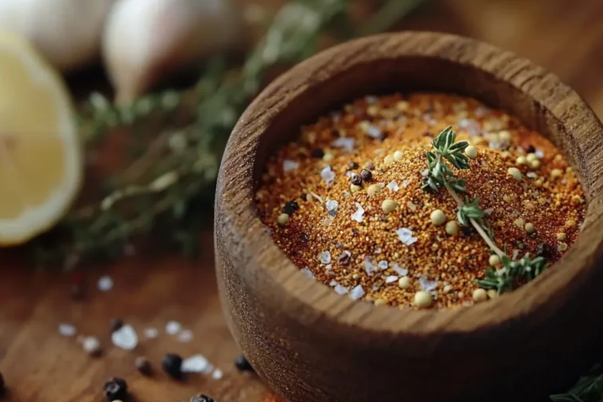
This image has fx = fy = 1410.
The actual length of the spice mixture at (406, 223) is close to 7.0 centimeters.
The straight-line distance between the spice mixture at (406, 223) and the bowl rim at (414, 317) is 2.5 centimeters.
